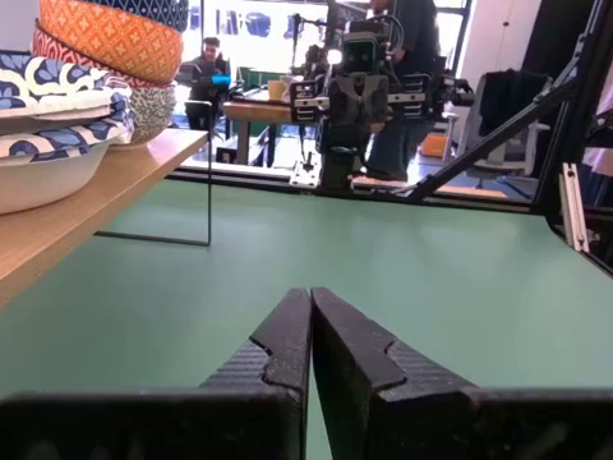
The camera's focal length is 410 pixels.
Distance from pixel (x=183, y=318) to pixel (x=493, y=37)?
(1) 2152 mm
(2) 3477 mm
(2)

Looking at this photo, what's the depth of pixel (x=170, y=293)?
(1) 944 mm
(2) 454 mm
(2)

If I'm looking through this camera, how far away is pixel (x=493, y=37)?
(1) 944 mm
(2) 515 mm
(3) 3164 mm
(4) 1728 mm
(3)

